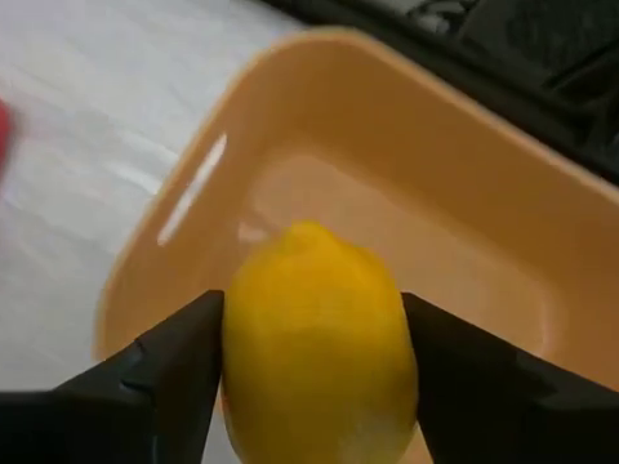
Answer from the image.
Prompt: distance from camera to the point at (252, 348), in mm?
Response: 86 mm

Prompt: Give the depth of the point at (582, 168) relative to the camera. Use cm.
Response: 22.7 cm

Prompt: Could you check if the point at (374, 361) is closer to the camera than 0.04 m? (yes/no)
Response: no

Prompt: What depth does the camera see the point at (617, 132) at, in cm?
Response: 21.3 cm

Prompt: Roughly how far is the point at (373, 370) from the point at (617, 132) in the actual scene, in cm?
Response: 20.0 cm

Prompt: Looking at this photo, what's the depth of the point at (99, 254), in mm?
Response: 201 mm

